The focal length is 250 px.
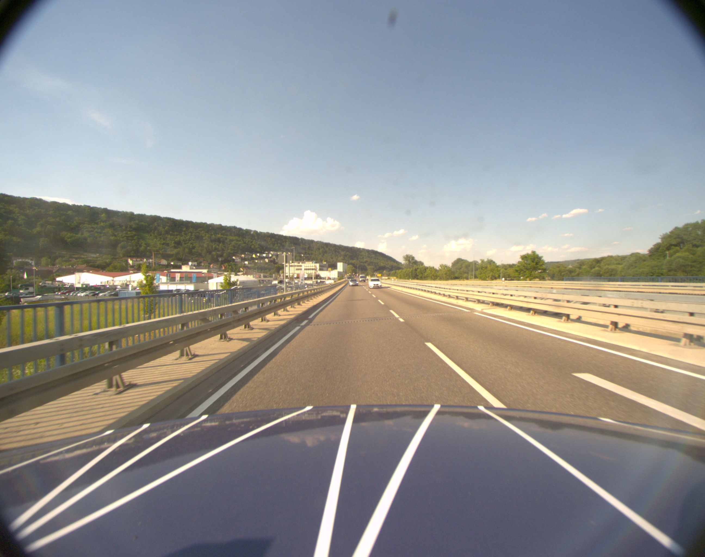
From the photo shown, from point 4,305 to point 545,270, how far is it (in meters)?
63.8

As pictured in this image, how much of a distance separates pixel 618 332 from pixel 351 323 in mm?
7739

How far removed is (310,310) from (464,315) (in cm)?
756

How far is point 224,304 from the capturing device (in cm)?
824

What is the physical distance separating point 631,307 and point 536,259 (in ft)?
154

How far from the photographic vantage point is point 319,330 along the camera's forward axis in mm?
8071

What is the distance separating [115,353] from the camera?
3.27m

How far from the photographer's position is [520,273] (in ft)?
157

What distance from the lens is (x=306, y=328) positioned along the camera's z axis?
8.69 m

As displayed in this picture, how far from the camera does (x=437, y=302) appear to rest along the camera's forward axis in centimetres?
1734

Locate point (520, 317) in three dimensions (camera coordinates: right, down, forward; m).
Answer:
(6.83, 1.47, 10.16)

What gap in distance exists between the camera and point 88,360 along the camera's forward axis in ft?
9.59

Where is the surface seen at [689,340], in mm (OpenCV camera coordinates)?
(6003, 1063, 4427)

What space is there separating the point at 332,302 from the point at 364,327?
855 centimetres

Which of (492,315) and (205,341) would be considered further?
(492,315)

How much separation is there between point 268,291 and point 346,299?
843 cm

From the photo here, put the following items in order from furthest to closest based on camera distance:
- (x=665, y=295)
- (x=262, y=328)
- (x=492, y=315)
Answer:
(x=665, y=295) > (x=492, y=315) > (x=262, y=328)

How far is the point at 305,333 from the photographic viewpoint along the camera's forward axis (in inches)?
308

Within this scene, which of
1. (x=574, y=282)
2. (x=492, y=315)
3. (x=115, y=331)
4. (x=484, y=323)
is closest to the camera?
(x=115, y=331)

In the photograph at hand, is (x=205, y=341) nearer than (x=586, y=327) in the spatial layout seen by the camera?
Yes

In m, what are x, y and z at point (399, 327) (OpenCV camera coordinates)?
(1.75, 1.74, 9.41)

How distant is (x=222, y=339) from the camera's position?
5.42m

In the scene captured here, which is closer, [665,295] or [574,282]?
[665,295]
